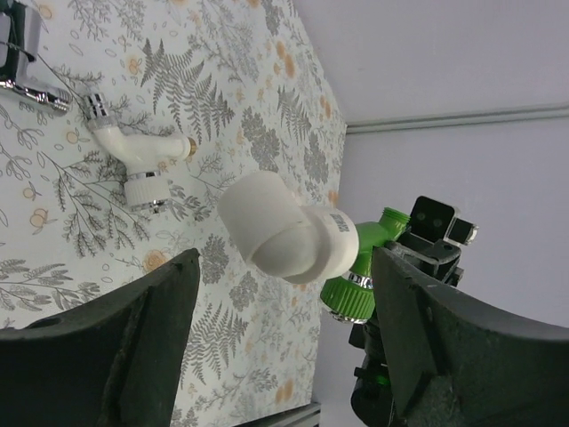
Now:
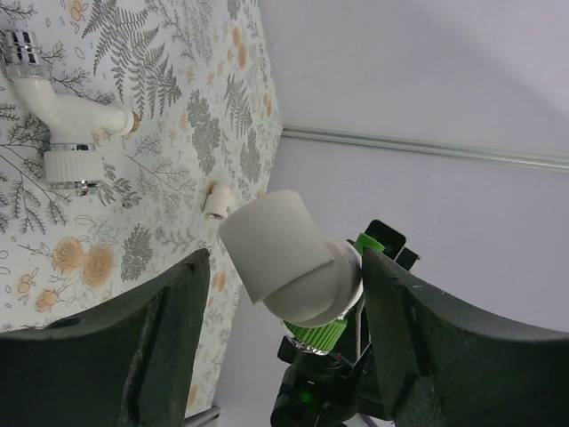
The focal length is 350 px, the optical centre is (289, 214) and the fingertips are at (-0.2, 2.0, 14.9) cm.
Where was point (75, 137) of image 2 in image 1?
[143, 167]
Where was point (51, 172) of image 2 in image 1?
[129, 198]
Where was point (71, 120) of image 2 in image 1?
[139, 154]
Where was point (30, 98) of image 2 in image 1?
[107, 143]
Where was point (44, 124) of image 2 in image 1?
[120, 161]
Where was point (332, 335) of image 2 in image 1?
[365, 304]
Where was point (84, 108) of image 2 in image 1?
[148, 143]
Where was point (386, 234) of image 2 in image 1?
[433, 209]
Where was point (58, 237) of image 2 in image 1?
[144, 251]
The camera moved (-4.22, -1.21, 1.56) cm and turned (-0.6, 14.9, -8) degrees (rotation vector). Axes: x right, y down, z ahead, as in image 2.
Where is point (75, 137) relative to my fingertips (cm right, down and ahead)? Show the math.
Match in image 1: (143, 167)
Lens distortion: small
Corrected for the turn = (143, 167) rotated by (0.6, -14.9, 8) degrees = (30, 125)
Disparity in x = 30 - 75 = -45 px
Pixels from centre = 30 - 289 = -259 px
Depth = (focal length * move right - pixels from centre * move ahead) / disparity = (350 * (-4.22) - (-259) * 1.56) / (-45) = (-1477 - (-404.04)) / (-45) = -1072.96 / (-45) = 23.8 cm
Right of the camera ~ -14.8 cm
Down from the camera ~ -5.4 cm
From the fingertips = (right, down, depth) - fingertips = (-14.8, -5.4, 23.8) - (-0.2, 2.0, 14.9) = (-14.6, -7.4, 8.9) cm
Would closing now pinch that exact spot? no
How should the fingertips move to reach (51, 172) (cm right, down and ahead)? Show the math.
Match in image 1: (129, 198)
Lens distortion: small
Corrected for the turn = (129, 198) rotated by (0.6, -14.9, 8) degrees = (6, 158)
Disparity in x = 6 - 51 = -45 px
Pixels from centre = 6 - 289 = -283 px
Depth = (focal length * move right - pixels from centre * move ahead) / disparity = (350 * (-4.22) - (-283) * 1.56) / (-45) = (-1477 - (-441.48)) / (-45) = -1035.52 / (-45) = 23.0 cm
Right of the camera ~ -15.9 cm
Down from the camera ~ -2.8 cm
From the fingertips = (right, down, depth) - fingertips = (-15.9, -2.8, 23.0) - (-0.2, 2.0, 14.9) = (-15.7, -4.8, 8.1) cm
Would closing now pinch that exact spot? no
